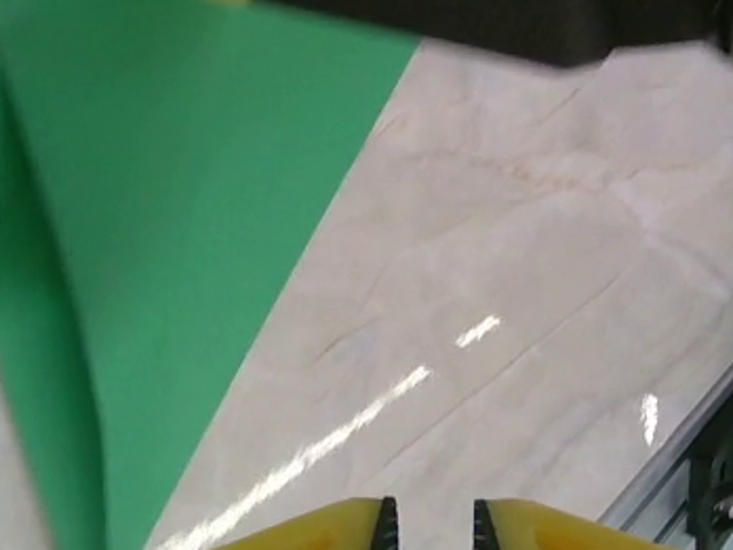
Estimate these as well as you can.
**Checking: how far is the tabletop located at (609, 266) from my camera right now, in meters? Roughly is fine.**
0.24

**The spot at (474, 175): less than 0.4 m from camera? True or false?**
True.

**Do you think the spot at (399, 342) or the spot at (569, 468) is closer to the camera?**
spot at (399, 342)

